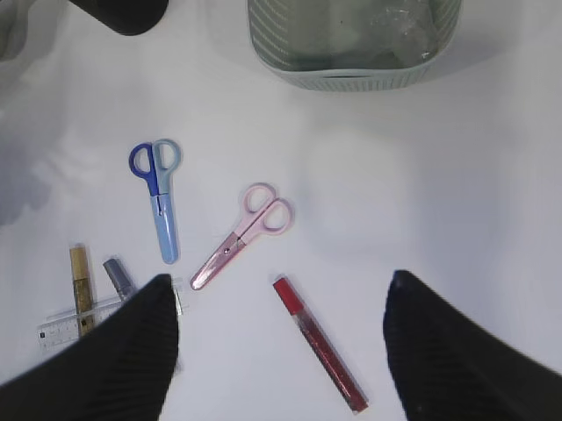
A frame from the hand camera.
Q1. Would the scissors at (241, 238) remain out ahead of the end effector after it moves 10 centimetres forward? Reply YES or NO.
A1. YES.

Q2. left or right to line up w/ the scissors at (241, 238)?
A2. left

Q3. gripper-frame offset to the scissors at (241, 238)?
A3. Left 3.0 centimetres, down 13.3 centimetres, forward 25.3 centimetres.

